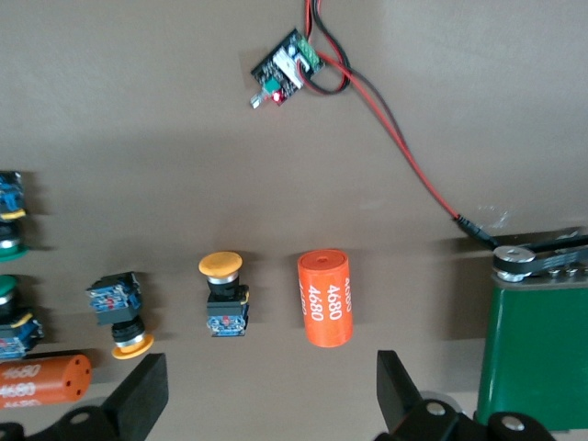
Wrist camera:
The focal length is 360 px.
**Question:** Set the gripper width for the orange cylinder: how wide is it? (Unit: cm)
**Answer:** 4.6 cm

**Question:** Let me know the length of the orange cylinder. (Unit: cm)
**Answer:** 9.1 cm

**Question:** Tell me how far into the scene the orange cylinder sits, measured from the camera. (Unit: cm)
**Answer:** 31.1 cm

